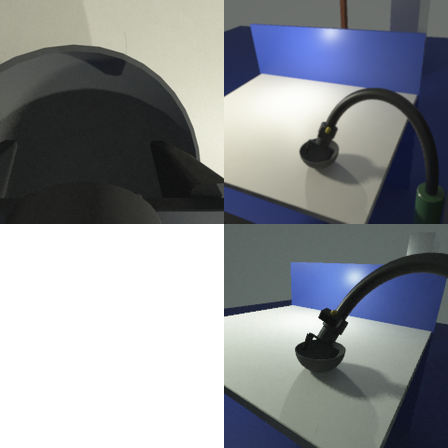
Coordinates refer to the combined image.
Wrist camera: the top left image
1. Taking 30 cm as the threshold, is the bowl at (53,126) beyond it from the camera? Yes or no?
No.
